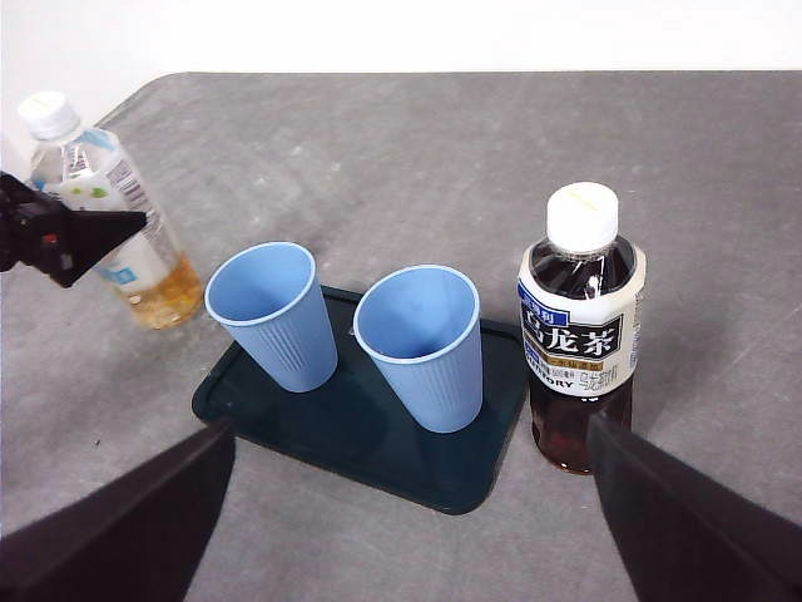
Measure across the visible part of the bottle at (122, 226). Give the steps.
Actual span ≈ 22.4 cm
Opposite edges: (29, 98), (188, 317)
Apparent span = √((188 - 29)² + (317 - 98)²) = 271 px
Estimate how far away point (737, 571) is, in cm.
7.4
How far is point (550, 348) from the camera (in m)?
0.285
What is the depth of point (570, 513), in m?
0.363
